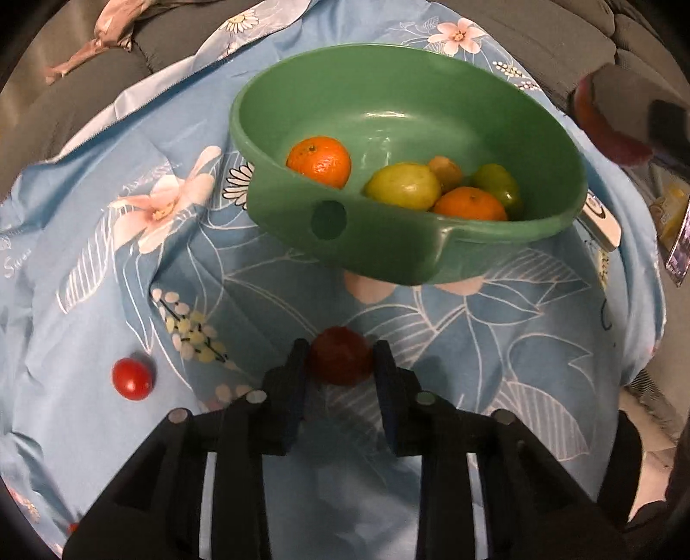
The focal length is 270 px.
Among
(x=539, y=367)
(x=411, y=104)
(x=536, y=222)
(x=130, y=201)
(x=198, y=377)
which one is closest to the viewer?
(x=536, y=222)

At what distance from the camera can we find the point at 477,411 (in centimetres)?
10.9

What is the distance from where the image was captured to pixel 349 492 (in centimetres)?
7.6

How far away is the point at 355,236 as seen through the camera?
0.236 feet

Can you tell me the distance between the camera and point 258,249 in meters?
0.15

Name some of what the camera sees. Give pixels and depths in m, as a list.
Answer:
- yellow-green lemon (403,186): 0.138 m
- blue flowered cloth (496,345): 0.124 m
- darker red tomato (341,361): 0.108 m

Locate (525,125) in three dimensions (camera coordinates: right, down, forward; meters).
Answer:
(0.135, -0.118, 0.138)

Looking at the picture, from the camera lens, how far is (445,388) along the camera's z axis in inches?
4.58

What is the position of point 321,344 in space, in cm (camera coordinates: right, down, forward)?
(-1.1, 2.7, 11.2)

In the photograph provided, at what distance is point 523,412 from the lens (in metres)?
0.10

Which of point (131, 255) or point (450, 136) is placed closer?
point (131, 255)

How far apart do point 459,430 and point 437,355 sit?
0.213 feet

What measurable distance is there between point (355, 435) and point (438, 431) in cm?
5.8

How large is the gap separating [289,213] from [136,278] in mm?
110

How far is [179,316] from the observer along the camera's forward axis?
0.10 m

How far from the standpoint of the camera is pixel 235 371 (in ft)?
0.31

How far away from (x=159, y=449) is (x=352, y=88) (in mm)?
250
